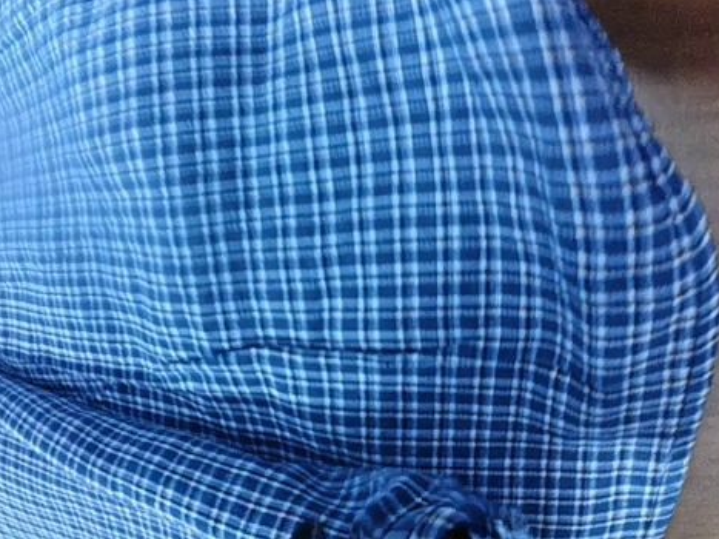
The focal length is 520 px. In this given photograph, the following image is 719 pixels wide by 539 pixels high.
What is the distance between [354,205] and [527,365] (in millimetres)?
50

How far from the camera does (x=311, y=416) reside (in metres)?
0.12

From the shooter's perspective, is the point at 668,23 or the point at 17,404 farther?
the point at 17,404

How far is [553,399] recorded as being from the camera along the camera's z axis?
103 millimetres

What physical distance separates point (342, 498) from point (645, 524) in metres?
0.07

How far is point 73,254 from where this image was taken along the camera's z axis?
143 mm

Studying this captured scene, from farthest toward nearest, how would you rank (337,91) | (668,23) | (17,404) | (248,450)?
1. (17,404)
2. (248,450)
3. (337,91)
4. (668,23)

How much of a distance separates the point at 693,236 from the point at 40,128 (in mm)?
174

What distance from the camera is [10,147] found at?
14.8 cm

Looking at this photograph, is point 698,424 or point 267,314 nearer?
point 698,424

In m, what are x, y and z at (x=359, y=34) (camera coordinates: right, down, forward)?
(0.000, -0.050, 0.103)

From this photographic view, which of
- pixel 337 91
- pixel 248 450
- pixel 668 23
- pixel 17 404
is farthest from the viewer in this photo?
pixel 17 404

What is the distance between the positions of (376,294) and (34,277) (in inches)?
4.65

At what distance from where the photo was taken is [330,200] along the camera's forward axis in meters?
0.11

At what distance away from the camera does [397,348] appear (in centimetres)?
11.4

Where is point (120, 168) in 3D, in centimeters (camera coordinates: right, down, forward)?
(-5.9, -2.5, 11.9)

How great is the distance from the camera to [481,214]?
4.07 inches

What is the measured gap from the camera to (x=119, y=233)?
0.421 feet

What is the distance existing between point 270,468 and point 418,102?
3.64 inches

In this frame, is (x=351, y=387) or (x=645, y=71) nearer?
(x=645, y=71)

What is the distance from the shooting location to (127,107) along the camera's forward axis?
0.370 ft

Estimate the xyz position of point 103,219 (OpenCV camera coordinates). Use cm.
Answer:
(-7.0, -1.4, 13.1)
